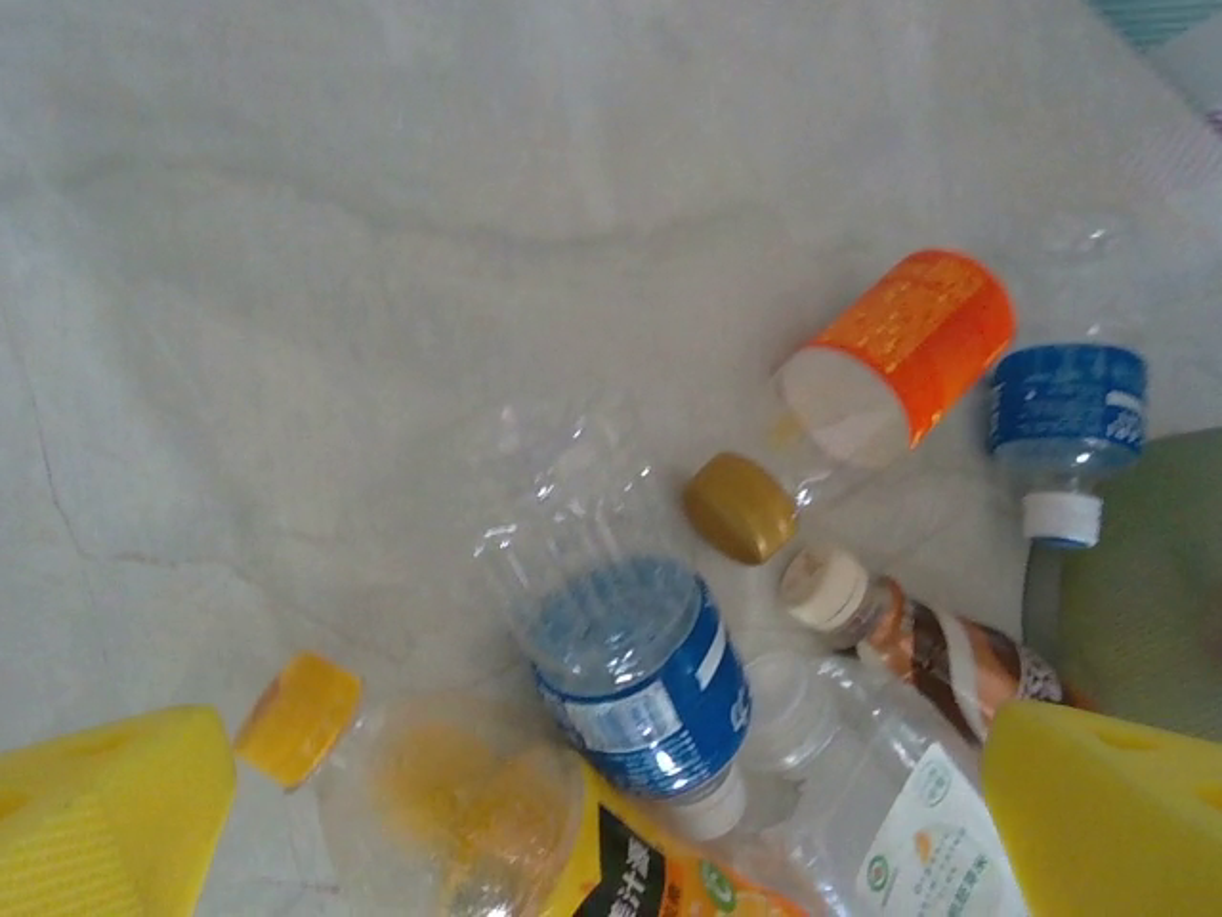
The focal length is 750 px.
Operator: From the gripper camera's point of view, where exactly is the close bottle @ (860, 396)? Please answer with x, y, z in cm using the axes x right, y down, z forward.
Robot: (9.6, -2.4, 27.8)
